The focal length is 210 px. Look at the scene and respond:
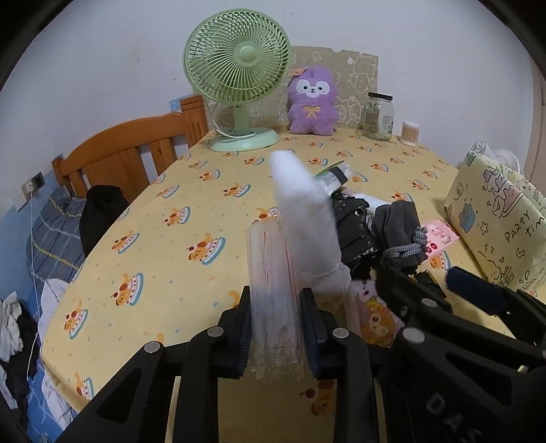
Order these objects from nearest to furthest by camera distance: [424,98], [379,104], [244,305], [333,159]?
[244,305]
[333,159]
[379,104]
[424,98]

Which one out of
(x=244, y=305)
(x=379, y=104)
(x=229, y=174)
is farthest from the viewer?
(x=379, y=104)

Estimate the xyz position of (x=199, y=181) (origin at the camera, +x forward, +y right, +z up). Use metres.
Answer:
(0.322, -0.126, 0.094)

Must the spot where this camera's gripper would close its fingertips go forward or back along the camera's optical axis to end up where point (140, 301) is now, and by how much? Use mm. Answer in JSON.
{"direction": "forward", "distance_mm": 21}

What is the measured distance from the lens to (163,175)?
36.6cm

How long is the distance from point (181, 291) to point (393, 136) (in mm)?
751

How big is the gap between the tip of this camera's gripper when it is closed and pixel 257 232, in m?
0.040

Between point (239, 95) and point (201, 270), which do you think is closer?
point (201, 270)

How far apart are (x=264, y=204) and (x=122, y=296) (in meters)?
0.191

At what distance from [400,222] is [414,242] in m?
0.019

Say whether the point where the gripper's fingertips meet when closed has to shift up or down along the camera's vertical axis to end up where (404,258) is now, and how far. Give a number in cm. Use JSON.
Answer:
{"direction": "up", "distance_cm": 2.0}

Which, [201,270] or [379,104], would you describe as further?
[379,104]

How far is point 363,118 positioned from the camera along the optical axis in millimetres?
505

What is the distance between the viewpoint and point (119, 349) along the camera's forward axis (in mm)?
115

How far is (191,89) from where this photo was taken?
51.7cm

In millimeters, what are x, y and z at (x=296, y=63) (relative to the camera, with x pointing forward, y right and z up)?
(473, 62, 534)

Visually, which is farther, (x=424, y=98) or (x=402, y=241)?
(x=424, y=98)

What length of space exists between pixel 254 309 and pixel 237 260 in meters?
0.091

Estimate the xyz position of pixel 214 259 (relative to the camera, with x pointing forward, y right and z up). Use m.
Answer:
(0.189, -0.057, -0.020)

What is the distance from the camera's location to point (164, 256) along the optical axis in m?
0.195

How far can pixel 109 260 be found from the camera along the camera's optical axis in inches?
7.43

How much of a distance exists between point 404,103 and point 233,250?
749mm

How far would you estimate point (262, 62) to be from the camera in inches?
11.74

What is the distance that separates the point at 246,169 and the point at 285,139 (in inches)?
8.16

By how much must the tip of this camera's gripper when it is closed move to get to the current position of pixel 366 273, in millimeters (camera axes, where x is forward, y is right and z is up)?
(25, 73, 6)

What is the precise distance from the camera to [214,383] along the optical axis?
53 mm

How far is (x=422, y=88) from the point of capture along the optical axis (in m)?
0.456
